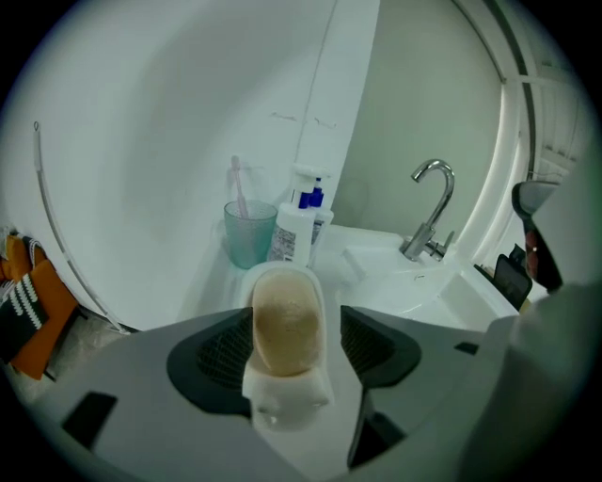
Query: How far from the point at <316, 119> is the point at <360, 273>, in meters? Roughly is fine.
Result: 0.29
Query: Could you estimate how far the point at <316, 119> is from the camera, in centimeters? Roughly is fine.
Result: 20
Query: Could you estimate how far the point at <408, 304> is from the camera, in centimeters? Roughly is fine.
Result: 24
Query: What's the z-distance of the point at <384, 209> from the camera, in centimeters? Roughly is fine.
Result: 55
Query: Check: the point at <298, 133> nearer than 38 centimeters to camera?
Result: Yes.
